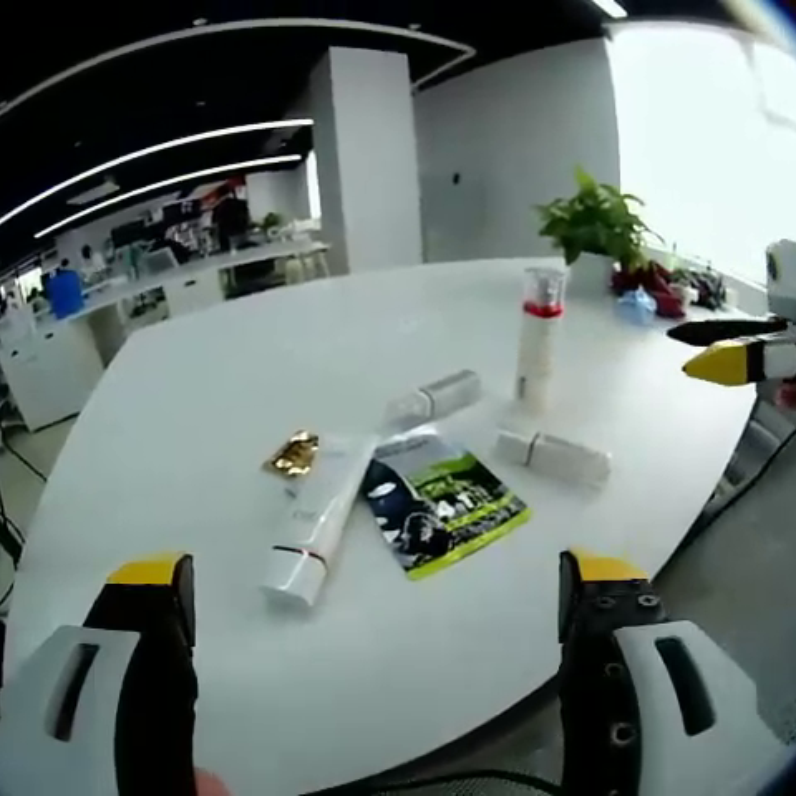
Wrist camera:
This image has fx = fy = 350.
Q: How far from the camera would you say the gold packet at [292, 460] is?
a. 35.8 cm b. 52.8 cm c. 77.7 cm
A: a
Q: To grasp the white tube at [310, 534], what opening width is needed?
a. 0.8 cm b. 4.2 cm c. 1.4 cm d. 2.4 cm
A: b
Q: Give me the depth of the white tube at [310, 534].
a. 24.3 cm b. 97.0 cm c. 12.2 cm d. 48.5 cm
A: a
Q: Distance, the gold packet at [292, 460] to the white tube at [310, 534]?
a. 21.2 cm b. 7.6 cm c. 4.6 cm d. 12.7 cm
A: d
